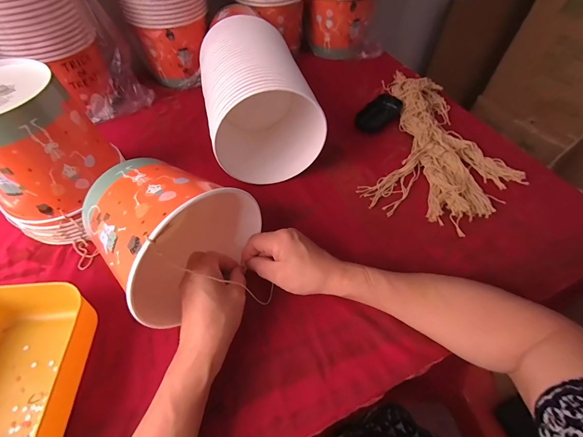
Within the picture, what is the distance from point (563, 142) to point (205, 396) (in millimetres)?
1423

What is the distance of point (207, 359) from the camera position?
26.6cm

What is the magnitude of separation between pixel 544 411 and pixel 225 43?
574mm

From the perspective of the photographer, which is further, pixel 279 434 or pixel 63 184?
pixel 63 184

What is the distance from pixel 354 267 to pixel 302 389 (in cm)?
14.1

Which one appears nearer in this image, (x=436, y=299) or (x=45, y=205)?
(x=436, y=299)

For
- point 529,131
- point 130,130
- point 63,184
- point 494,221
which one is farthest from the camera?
point 529,131

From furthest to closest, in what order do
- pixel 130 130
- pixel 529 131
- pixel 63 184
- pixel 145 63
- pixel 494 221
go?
pixel 529 131
pixel 145 63
pixel 130 130
pixel 494 221
pixel 63 184

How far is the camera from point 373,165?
1.654 feet

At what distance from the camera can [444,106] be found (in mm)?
589

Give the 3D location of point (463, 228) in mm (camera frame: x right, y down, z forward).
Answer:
(251, 14, 427)

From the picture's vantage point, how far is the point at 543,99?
1009 mm

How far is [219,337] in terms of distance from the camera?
27.7 centimetres

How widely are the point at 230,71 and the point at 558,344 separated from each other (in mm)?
465

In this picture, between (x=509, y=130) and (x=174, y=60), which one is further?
(x=509, y=130)

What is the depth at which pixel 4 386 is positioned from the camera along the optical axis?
0.305m

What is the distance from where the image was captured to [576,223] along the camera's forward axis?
0.432m

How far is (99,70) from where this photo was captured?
1.736 ft

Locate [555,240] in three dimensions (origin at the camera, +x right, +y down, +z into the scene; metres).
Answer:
(0.380, 0.031, 0.422)

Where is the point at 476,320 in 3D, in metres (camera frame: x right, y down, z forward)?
(0.181, 0.100, 0.286)

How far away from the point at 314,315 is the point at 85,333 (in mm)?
258

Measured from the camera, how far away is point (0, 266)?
0.389 m

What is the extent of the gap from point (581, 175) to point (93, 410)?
1.441 m
